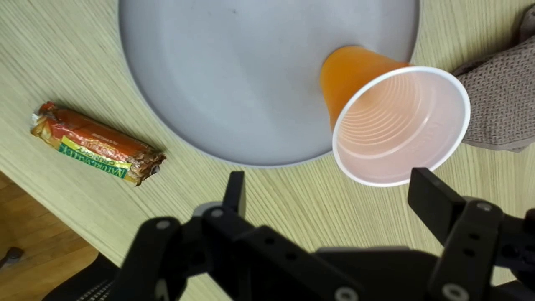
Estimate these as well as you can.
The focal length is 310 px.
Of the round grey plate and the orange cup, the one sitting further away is the round grey plate.
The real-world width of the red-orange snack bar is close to 0.044 meters.
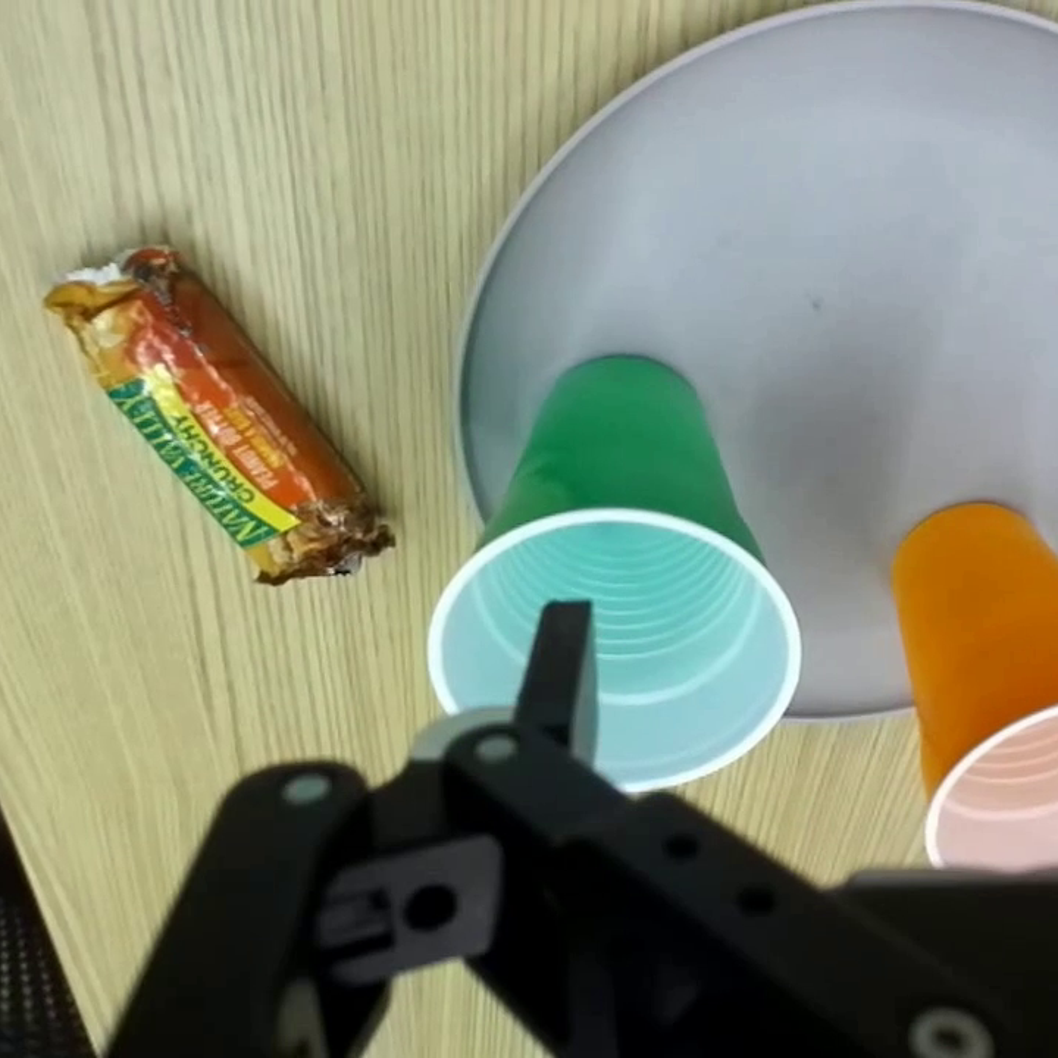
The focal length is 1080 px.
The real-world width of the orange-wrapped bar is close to 0.043 meters.
